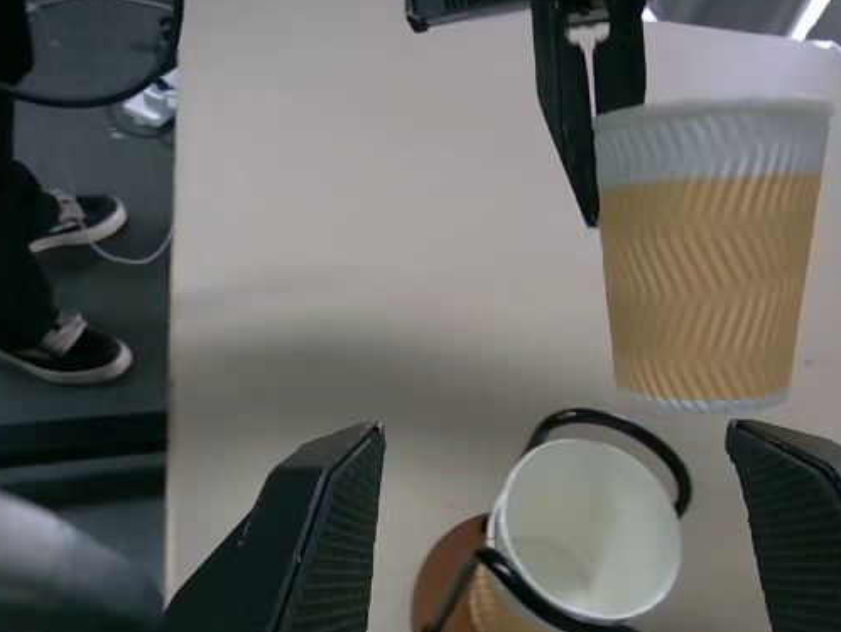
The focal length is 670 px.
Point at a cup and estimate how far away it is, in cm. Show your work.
Location: (710, 183)
Edges: (712, 102), (726, 410)
Span in pixels = sqrt((726 - 712)^2 + (410 - 102)^2) = 308 px
Real span ≈ 8.5 cm
Depth = focal length * real span / span in pixels = 670 * 8.5 / 308 = 18.5 cm
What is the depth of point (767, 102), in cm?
16.7
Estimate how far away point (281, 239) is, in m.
0.45
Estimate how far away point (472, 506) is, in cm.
37.1
